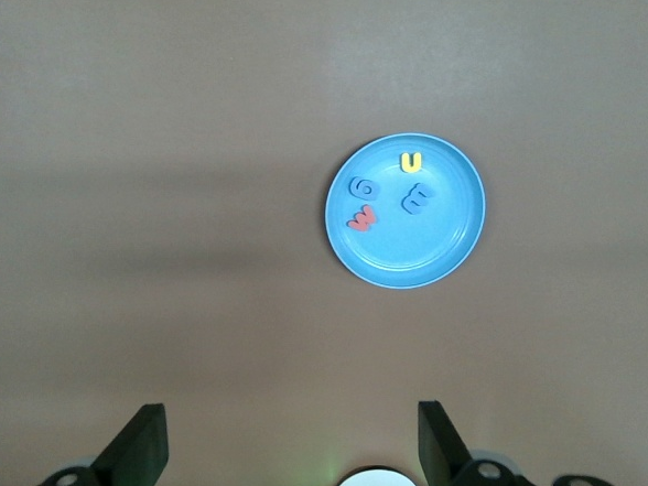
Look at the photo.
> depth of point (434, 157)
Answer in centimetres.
That's 52.4 cm.
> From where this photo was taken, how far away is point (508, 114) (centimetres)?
Roughly 51.6 cm from the viewpoint.
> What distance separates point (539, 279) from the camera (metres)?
Close to 0.578 m.
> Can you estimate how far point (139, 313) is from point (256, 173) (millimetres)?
About 258 mm, straight-line.
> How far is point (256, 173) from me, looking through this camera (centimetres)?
It's about 53.3 cm away.
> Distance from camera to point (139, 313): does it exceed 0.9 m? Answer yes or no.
No
